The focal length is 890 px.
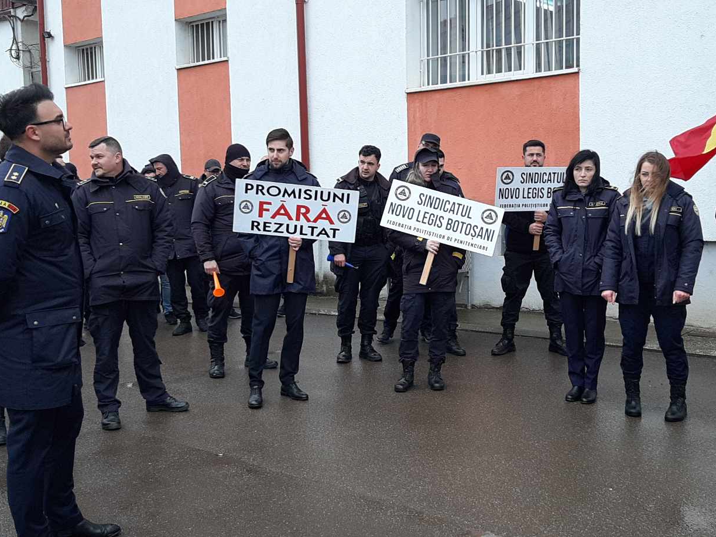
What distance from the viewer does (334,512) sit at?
4.52 metres

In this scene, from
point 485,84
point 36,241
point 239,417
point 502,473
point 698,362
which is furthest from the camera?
point 485,84

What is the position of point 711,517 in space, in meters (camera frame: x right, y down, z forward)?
(1.74, 1.22, 4.30)

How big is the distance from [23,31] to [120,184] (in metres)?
14.5

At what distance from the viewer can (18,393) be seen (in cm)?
379

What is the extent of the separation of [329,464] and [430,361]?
203 centimetres

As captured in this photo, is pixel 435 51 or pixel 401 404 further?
pixel 435 51

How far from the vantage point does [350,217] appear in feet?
23.3

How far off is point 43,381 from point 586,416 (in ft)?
12.7

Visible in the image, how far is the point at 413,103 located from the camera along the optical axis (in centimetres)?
1140

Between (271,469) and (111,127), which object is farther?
(111,127)

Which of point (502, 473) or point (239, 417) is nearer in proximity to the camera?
point (502, 473)

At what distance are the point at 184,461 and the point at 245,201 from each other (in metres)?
2.12

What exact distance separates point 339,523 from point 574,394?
9.36 feet

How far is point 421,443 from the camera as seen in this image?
5680 mm

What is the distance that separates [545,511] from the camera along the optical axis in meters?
4.44

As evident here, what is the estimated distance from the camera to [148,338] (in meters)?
6.68

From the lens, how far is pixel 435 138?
8.26m

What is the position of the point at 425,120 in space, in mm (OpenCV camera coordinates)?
(866, -1885, 11273)

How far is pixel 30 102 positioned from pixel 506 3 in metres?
7.95

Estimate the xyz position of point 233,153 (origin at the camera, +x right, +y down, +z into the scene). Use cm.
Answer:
(-105, -97, 755)

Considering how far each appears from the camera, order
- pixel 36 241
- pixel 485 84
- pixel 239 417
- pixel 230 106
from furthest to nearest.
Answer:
pixel 230 106 → pixel 485 84 → pixel 239 417 → pixel 36 241

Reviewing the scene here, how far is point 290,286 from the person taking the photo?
22.0 ft
